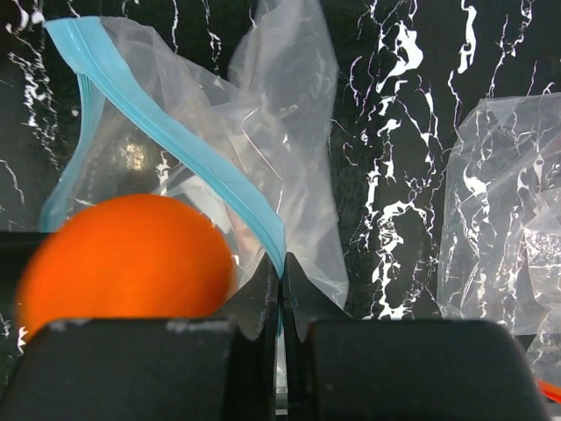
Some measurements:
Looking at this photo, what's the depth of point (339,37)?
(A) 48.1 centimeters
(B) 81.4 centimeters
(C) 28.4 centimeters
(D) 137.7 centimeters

C

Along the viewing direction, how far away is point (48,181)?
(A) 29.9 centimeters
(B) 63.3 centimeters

A

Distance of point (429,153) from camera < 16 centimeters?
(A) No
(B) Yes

A

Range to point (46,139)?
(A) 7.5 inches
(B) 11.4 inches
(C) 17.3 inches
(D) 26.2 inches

B

